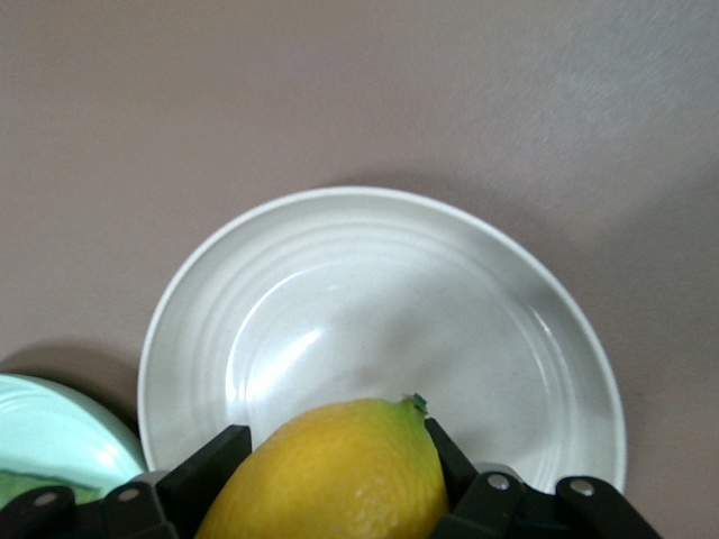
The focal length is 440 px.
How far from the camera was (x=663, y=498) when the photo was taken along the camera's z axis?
176mm

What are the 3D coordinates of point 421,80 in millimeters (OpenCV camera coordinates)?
(25, -80, 180)

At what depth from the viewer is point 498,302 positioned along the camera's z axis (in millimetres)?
170

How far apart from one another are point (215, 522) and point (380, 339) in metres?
0.10

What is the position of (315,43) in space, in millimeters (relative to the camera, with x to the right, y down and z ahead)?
(-21, -100, 189)

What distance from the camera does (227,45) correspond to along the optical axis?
199 mm

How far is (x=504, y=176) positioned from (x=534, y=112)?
0.03 metres

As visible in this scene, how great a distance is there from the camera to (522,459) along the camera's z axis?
0.569 ft

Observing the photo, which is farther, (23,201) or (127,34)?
(23,201)

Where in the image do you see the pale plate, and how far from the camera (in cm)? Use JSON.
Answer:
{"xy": [382, 292], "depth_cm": 18.3}

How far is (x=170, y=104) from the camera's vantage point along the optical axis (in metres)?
0.21

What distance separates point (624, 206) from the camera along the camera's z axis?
168 mm

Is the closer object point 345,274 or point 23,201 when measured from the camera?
point 345,274

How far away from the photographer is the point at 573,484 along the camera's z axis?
103 millimetres

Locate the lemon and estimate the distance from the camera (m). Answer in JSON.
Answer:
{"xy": [331, 472], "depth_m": 0.103}

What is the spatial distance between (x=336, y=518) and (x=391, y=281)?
10.1cm

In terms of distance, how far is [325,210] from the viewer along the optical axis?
17.4cm

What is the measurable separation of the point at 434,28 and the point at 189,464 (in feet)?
0.59

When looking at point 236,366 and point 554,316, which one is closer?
point 554,316
